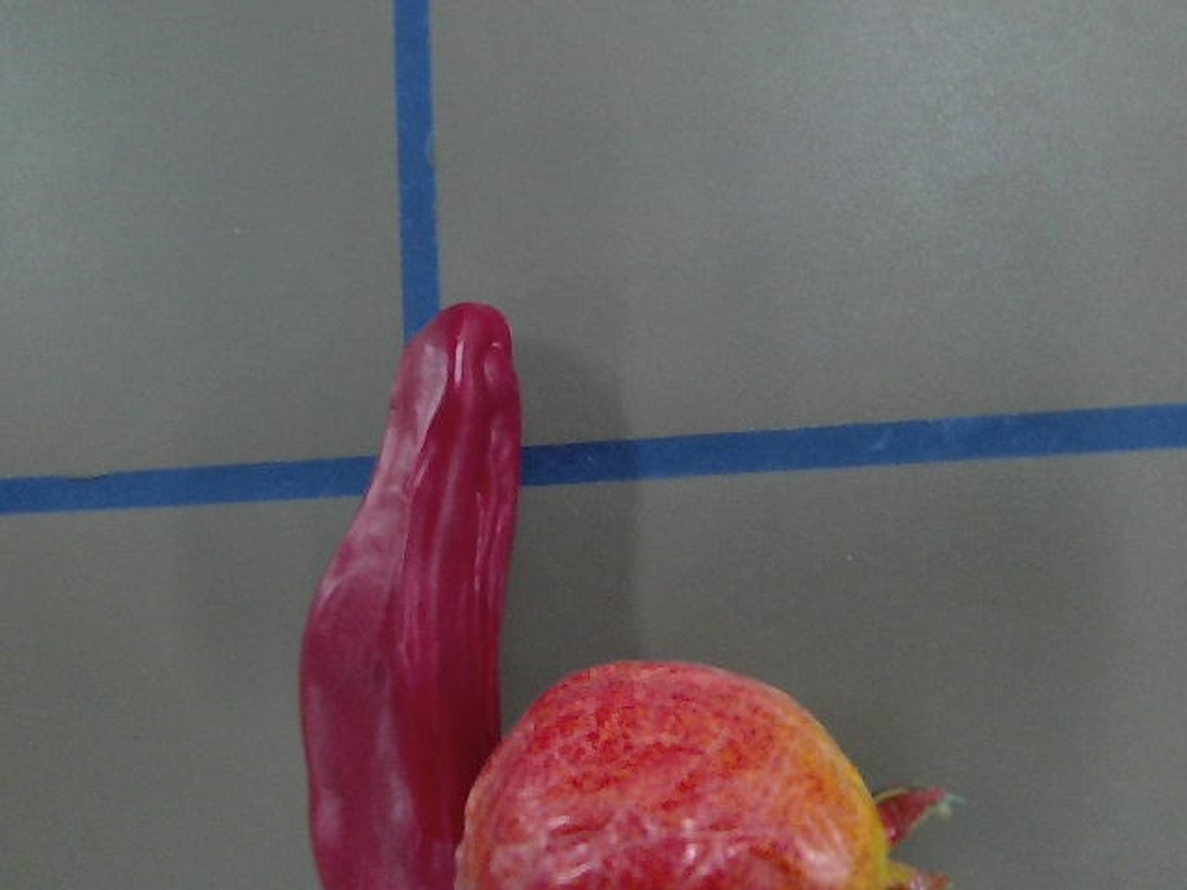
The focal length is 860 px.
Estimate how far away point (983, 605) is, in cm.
19.0
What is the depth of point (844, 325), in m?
0.202
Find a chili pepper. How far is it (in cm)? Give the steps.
Position in the image: (414, 612)
Endpoints: (318, 590), (503, 604)
Size in the image = sqrt((503 - 318)^2 + (604 - 590)^2) = 186 px
True size: about 4.0 cm
Distance from the camera = focal length * true size / size in the image = 860 * 4.0 / 186 = 18.5 cm
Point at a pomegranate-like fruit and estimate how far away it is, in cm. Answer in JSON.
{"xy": [670, 781], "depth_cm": 13.5}
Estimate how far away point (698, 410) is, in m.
0.205
